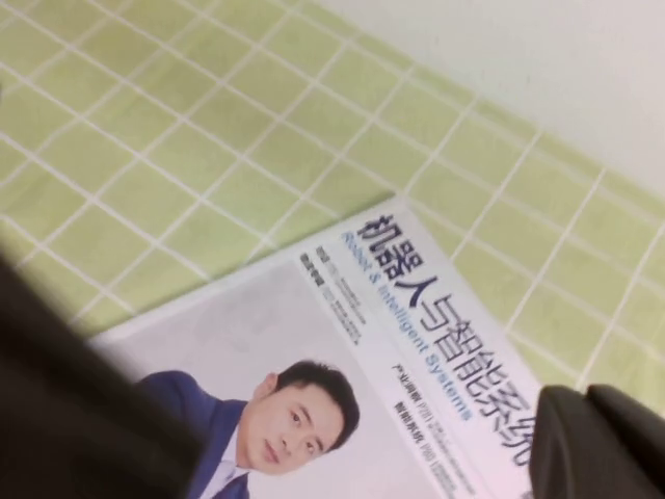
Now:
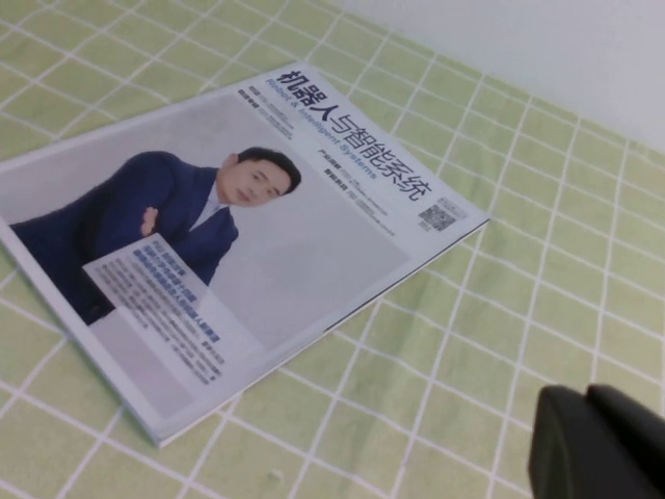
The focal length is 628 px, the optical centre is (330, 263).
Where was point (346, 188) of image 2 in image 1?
[421, 439]
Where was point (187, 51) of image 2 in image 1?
[245, 185]
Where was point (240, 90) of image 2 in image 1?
[303, 255]
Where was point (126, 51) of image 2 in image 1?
[165, 190]
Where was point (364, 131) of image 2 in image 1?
[467, 327]
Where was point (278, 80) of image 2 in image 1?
[360, 234]
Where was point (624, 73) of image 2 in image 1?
out of view
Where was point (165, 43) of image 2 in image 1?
[218, 173]
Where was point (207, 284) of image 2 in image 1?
out of view
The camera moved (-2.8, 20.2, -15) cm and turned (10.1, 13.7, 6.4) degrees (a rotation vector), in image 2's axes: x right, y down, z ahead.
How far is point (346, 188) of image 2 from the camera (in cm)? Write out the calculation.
Same point in image 1: (421, 439)
Lens distortion: small
Without the rotation = (421, 439) rotated by (-10.1, -13.7, -6.4) degrees = (298, 560)
Disparity in y = 560 − 188 = 372 px
Pixels from centre = 560 − 263 = 297 px
Depth = (focal length × move down − pixels from centre × move ahead) / disparity = (628 × 20.2 − 297 × (-15)) / 372 = (12685.6 − (-4455)) / 372 = 17140.6 / 372 = 46.1 cm
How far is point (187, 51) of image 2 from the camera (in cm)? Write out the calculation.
Same point in image 1: (245, 185)
Lens distortion: small
Without the rotation = (245, 185) rotated by (-10.1, -13.7, -6.4) degrees = (82, 314)
Disparity in y = 314 − 51 = 263 px
Pixels from centre = 314 − 263 = 51 px
Depth = (focal length × move down − pixels from centre × move ahead) / disparity = (628 × 20.2 − 51 × (-15)) / 263 = (12685.6 − (-765)) / 263 = 13450.6 / 263 = 51.1 cm
